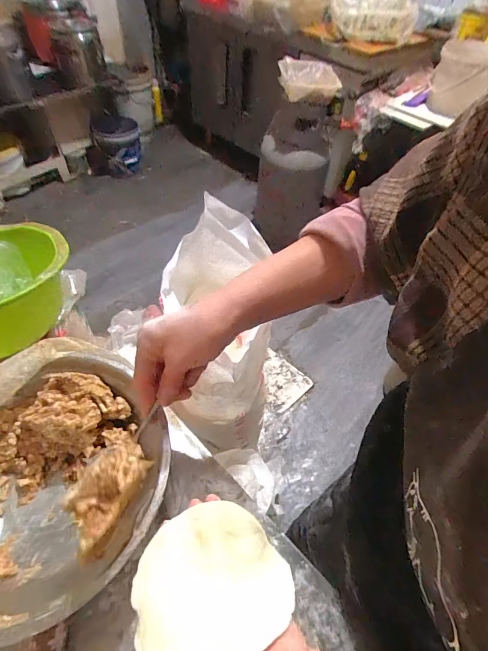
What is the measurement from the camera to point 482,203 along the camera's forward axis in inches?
8.50

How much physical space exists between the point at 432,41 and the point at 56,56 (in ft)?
5.250

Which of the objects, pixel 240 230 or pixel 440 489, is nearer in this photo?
pixel 440 489

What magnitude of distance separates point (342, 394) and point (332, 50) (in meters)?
1.302

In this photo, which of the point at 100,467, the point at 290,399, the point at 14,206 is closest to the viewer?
the point at 100,467

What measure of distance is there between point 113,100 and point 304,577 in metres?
2.260

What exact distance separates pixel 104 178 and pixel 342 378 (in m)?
1.564

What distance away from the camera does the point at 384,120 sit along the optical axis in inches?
54.89

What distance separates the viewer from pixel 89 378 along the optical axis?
1.272 ft

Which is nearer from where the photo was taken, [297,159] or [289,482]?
[289,482]

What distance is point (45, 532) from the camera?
338mm

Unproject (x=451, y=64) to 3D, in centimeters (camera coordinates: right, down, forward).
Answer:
(79.1, -99.3, 134.6)

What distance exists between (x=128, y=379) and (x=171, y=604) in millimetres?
211

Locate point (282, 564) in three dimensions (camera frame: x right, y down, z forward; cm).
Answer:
(2.8, 17.5, 26.0)

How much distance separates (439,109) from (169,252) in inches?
51.25

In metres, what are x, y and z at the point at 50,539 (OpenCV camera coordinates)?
(-0.182, 0.202, 0.334)

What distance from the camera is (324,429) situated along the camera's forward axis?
1233 millimetres

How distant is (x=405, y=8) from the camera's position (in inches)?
55.46

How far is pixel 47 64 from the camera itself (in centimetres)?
154.1

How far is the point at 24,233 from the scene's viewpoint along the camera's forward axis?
92.4 centimetres

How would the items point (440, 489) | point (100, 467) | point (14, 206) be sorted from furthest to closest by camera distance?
point (14, 206)
point (100, 467)
point (440, 489)

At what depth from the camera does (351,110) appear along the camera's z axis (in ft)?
4.665

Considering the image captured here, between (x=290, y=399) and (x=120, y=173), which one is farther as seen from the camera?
(x=120, y=173)
